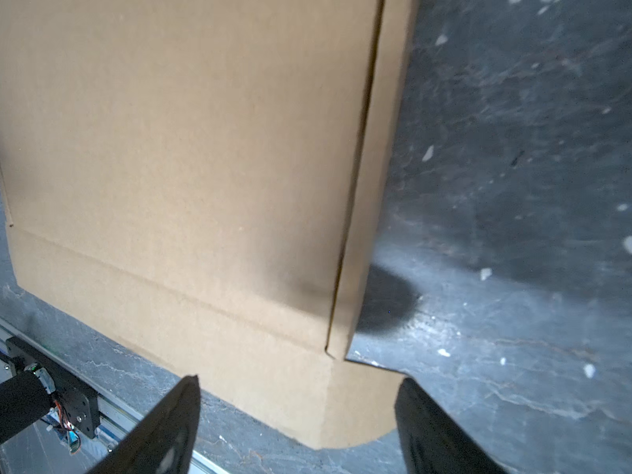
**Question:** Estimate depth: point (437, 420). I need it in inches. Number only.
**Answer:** 2.8

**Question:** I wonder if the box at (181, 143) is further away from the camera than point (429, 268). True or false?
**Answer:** False

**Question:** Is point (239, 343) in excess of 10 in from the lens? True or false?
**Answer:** False

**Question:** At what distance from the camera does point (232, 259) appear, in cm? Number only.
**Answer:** 12.4

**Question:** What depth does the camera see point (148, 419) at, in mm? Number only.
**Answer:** 70

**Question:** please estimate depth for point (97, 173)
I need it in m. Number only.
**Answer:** 0.142

